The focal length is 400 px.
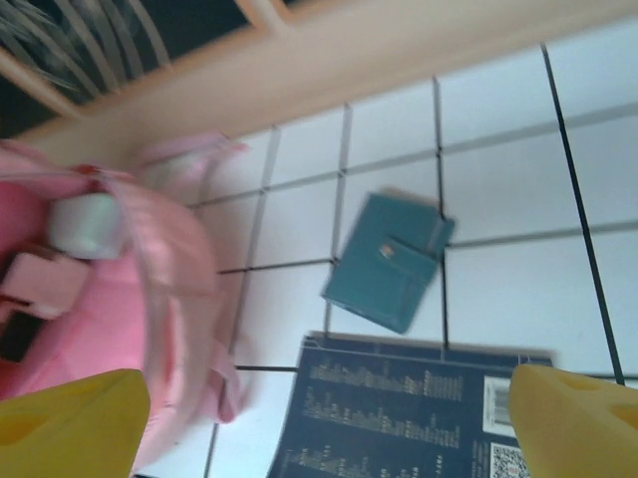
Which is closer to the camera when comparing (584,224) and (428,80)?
(584,224)

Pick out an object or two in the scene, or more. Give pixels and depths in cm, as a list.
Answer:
- navy book [399,418]: 27.2 cm

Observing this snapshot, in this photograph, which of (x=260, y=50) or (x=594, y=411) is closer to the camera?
(x=594, y=411)

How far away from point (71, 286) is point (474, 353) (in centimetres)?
36.7

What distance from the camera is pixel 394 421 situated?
0.272 metres

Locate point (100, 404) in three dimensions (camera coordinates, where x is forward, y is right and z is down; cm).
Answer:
(7.6, -4.3, 3.2)

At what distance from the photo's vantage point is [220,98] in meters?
0.500

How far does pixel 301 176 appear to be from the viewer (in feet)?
1.437

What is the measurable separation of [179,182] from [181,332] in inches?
12.44

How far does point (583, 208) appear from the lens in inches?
11.18

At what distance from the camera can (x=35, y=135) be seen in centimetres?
61.5

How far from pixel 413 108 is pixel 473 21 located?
9.5cm

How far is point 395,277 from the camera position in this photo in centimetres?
31.7

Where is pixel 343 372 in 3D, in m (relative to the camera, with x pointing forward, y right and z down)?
(0.307, 0.019, 0.102)

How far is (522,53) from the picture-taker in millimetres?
373

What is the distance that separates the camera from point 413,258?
0.316 meters

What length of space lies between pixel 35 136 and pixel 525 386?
75.3cm

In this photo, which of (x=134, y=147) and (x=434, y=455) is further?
(x=134, y=147)
